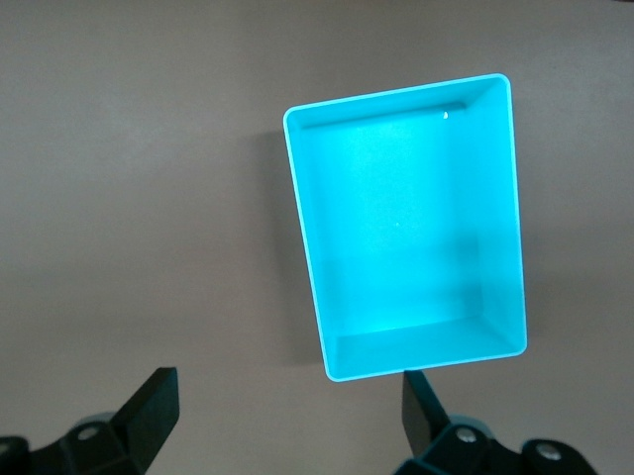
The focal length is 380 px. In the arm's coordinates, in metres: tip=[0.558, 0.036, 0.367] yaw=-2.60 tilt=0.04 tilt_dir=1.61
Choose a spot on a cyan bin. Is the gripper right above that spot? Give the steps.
Cyan bin: at (406, 229)
Where the gripper would land: (312, 256)
Offset right in the image ~ 0.123 m
Offset up in the image ~ 0.017 m
Image right, in the arm's axes = (cos(yaw), sin(yaw)) = (cos(-2.60), sin(-2.60)) = (-0.857, -0.516)
Image up, in the arm's axes = (-sin(yaw), cos(yaw)) = (0.516, -0.857)
Move = offset right * image right + offset up * image up = 0.123 * (-0.857, -0.516) + 0.017 * (0.516, -0.857) = (-0.097, -0.078) m
Target = tip + move = (0.558, 0.036) + (-0.097, -0.078) = (0.461, -0.042) m
Length of the move = sqrt((-0.097)**2 + (-0.078)**2) = 0.124 m
Lined up (within 0.02 m)? 0.124 >= 0.02, so no
